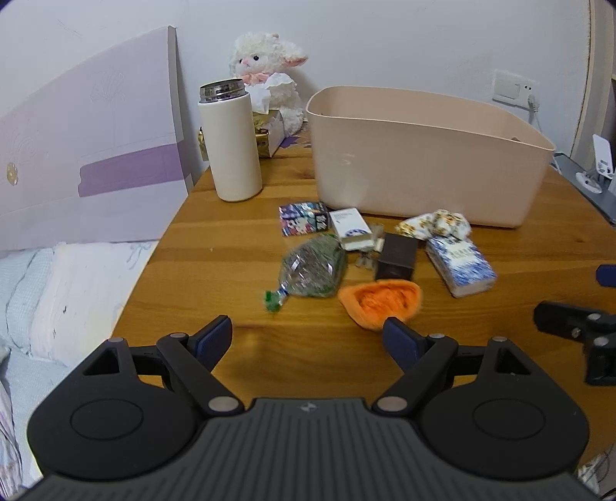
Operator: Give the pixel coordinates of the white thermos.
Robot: (231, 142)
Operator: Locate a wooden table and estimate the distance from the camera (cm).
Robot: (246, 238), 30 cm
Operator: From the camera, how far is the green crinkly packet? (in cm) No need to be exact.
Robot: Roughly 24 cm
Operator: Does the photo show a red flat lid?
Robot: No
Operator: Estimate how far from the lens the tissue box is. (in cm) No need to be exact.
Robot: Roughly 44 cm
